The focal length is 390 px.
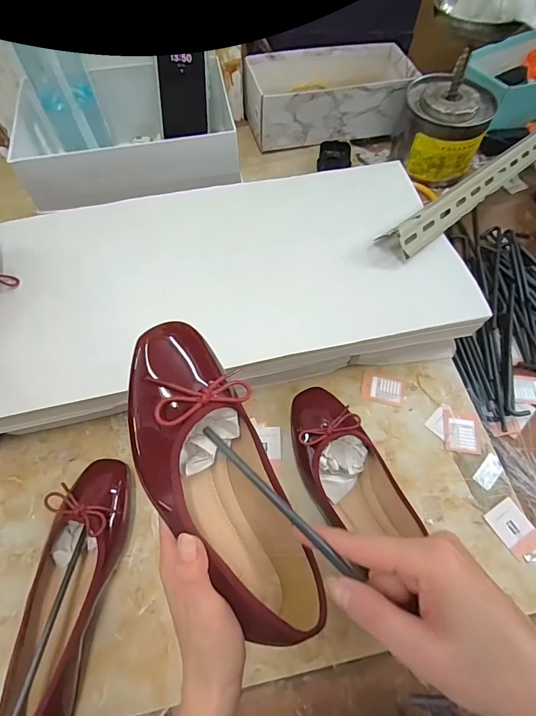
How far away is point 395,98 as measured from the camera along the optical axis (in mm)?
646

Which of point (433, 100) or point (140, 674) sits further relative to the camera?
point (433, 100)

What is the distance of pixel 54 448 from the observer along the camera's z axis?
1.463 ft

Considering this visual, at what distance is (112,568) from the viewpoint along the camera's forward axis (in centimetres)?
37.9

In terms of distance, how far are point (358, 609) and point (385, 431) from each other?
266mm

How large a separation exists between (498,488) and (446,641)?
285mm

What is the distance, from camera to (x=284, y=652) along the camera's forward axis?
35.8 cm

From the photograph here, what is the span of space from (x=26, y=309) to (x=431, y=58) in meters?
0.931

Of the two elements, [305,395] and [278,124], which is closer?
[305,395]

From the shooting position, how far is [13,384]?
1.348ft

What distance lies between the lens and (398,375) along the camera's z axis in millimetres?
488

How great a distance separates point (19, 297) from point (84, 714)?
1.336ft

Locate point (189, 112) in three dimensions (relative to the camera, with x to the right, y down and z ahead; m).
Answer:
(-0.125, -0.393, 0.624)

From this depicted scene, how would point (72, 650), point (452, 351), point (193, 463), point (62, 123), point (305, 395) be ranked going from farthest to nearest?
point (62, 123)
point (452, 351)
point (305, 395)
point (72, 650)
point (193, 463)

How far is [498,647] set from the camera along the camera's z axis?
7.23 inches

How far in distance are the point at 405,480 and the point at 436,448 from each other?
0.053 metres

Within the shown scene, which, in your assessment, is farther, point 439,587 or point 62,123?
point 62,123

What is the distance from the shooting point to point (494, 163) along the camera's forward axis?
0.546m

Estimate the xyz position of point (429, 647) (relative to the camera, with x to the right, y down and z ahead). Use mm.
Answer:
(78, 140, 189)

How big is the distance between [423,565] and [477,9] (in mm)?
647

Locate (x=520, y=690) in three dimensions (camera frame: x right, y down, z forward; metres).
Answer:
(0.116, 0.153, 0.179)

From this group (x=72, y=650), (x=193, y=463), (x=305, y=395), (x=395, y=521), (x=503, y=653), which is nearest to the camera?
(x=503, y=653)

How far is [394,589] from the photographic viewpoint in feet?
0.727
